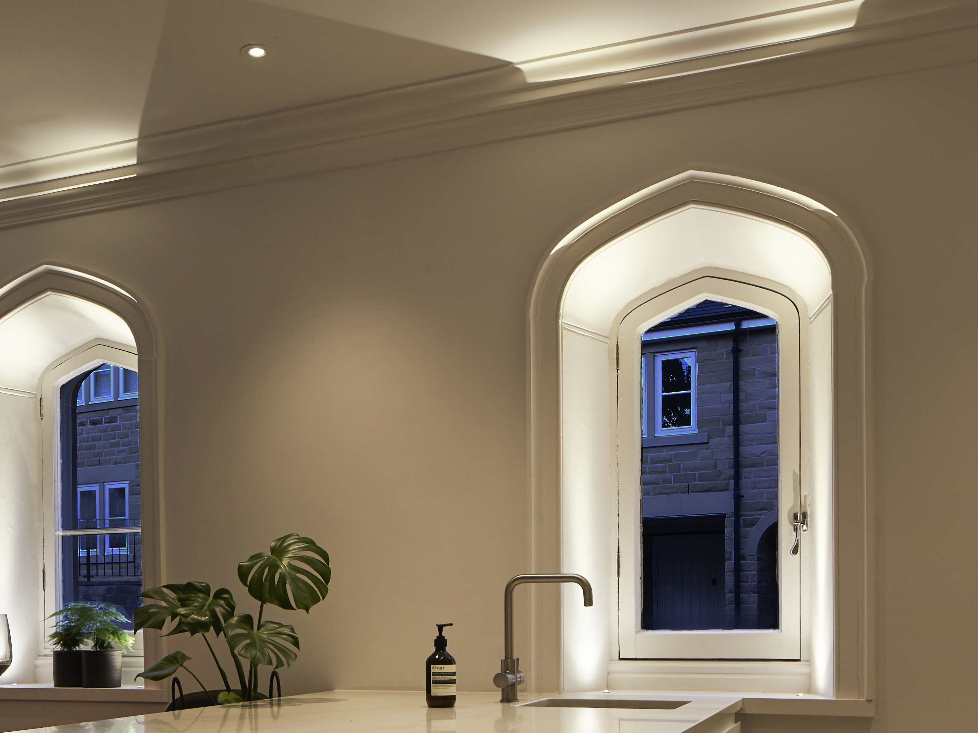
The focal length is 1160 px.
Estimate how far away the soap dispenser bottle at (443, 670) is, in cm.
271.5
